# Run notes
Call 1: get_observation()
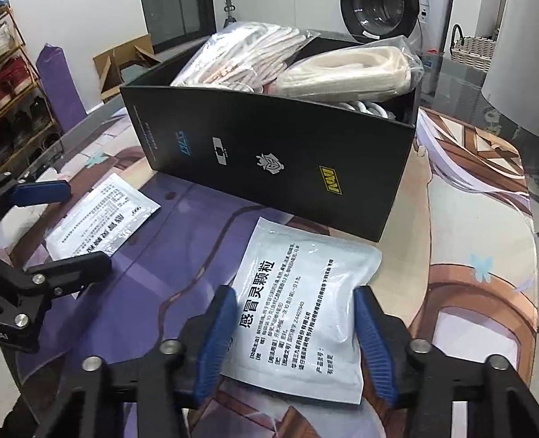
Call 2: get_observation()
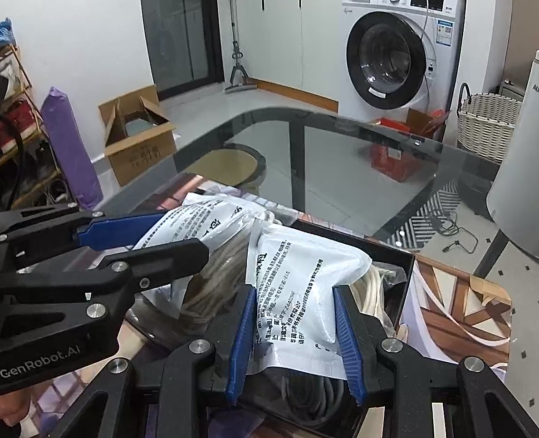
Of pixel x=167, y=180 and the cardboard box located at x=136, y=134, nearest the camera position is pixel x=167, y=180.
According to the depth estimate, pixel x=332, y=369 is 3.6 in from the camera.
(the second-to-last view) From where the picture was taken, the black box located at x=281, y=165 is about 5.4 in away.
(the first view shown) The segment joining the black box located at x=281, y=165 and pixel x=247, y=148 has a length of 0.8 in.
